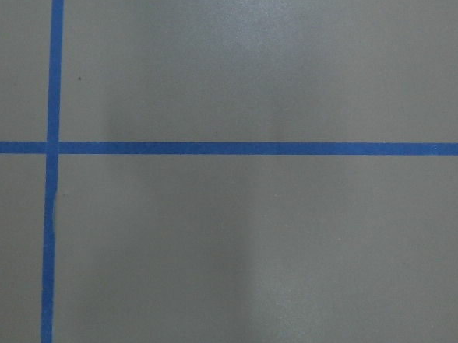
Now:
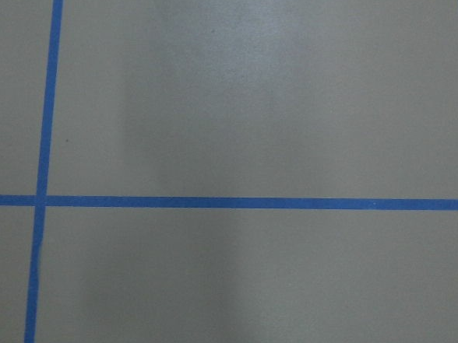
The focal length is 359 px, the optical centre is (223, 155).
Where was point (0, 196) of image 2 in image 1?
[6, 143]
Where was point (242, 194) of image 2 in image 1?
[282, 136]
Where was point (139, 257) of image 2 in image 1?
[166, 209]
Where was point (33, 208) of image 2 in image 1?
[44, 155]
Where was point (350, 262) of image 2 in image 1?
[406, 212]
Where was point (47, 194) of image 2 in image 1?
[60, 140]
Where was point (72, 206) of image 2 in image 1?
[89, 153]
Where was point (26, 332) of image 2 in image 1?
[43, 292]
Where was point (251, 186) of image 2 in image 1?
[293, 127]
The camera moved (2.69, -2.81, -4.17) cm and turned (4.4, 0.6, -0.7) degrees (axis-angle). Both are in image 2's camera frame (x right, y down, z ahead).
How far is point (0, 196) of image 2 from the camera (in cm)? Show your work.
Same point in image 1: (6, 143)
Lens distortion: small
Corrected for the turn = (6, 143) rotated by (-4.4, -0.6, 0.7) degrees = (1, 168)
Parallax in y = 168 - 196 = -28 px
Pixels from centre = 168 - 155 = 13 px
Depth = (focal length * move down - pixels from centre * move ahead) / parallax = (359 * (-2.81) - 13 * (-4.17)) / (-28) = (-1008.79 - (-54.21)) / (-28) = -954.58 / (-28) = 34.1 cm
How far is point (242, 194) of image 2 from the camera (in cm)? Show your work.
Same point in image 1: (282, 136)
Lens distortion: small
Corrected for the turn = (282, 136) rotated by (-4.4, -0.6, 0.7) degrees = (278, 164)
Parallax in x = 278 - 242 = 36 px
Pixels from centre = 278 - 223 = 55 px
Depth = (focal length * move right - pixels from centre * move ahead) / parallax = (359 * 2.69 - 55 * (-4.17)) / 36 = (965.71 - (-229.35)) / 36 = 1195.06 / 36 = 33.2 cm
